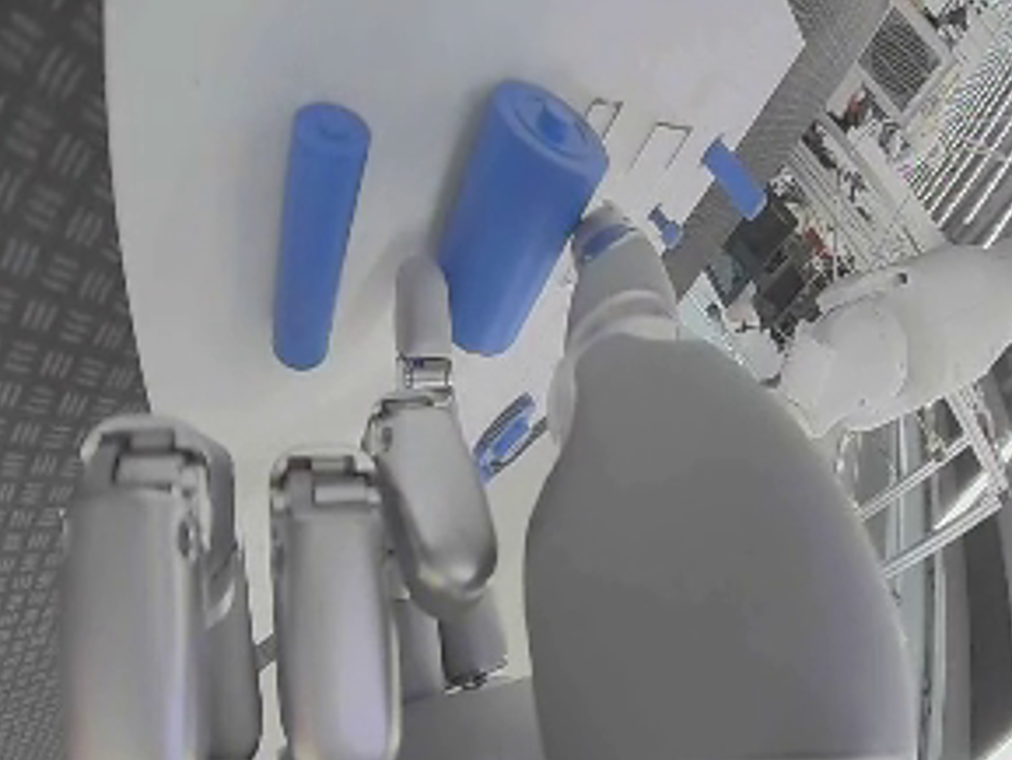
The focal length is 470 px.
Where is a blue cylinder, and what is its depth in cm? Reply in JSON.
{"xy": [327, 145], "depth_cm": 7.0}
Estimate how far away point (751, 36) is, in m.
0.194
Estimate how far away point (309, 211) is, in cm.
7.6
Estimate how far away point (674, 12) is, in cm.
13.5
